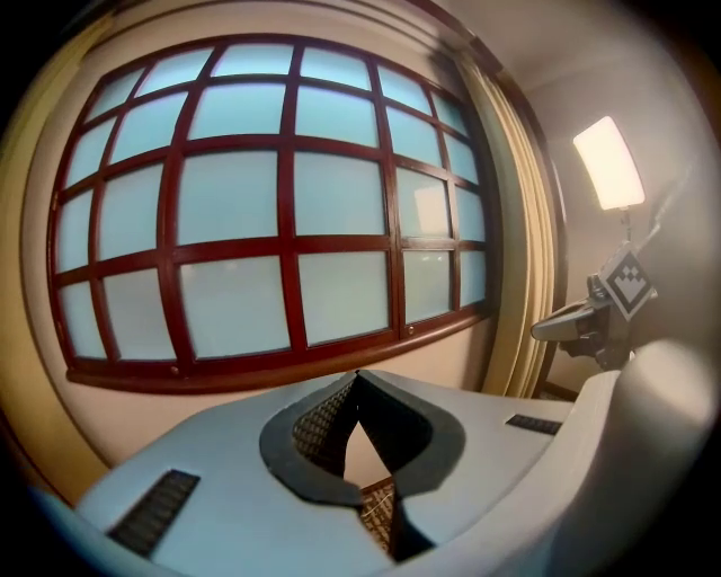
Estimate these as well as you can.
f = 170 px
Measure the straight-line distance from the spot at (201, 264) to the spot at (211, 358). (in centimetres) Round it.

22 centimetres

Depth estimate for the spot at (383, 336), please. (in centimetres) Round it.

47 centimetres

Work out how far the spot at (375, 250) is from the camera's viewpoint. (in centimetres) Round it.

44 centimetres

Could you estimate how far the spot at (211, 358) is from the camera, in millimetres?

310 millimetres

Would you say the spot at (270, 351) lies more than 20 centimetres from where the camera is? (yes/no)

Yes

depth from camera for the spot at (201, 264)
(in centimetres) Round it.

29 centimetres

